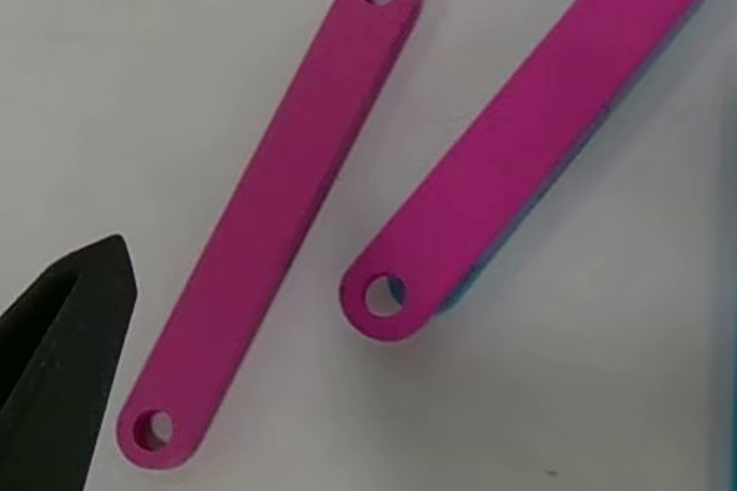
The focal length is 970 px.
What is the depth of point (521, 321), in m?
0.21
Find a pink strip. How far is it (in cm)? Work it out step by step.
Position in the image: (357, 42)
Opposite edges: (233, 194), (305, 231)
Size in pixels = √((305 - 233)² + (231 - 194)²) = 81 px
True size ≈ 1.9 cm
Depth = focal length · true size / size in pixels = 970 · 1.9 / 81 = 22.8 cm
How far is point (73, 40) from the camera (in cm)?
23.9
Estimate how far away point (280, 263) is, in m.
0.21
